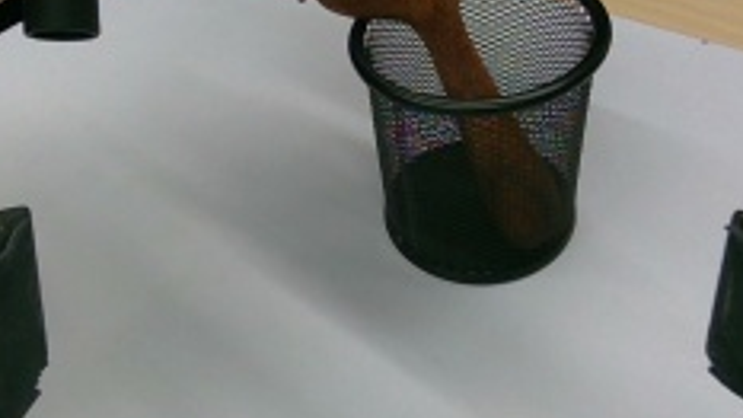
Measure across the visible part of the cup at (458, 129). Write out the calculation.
Real span ≈ 7.4 cm
Edges: (378, 147), (587, 102)
Apparent span = √((587 − 378)² + (147 − 102)²) = 214 px
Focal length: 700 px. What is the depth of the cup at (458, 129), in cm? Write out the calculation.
Depth = focal length × real span ÷ apparent span = 700 × 7.4 ÷ 214 = 24.2 cm
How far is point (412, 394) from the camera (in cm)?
25.8
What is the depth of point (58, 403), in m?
0.28
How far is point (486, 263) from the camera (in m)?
0.28
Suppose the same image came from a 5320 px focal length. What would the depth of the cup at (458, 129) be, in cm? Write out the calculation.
Depth = focal length × real span ÷ apparent span = 5320 × 7.4 ÷ 214 = 184.0 cm
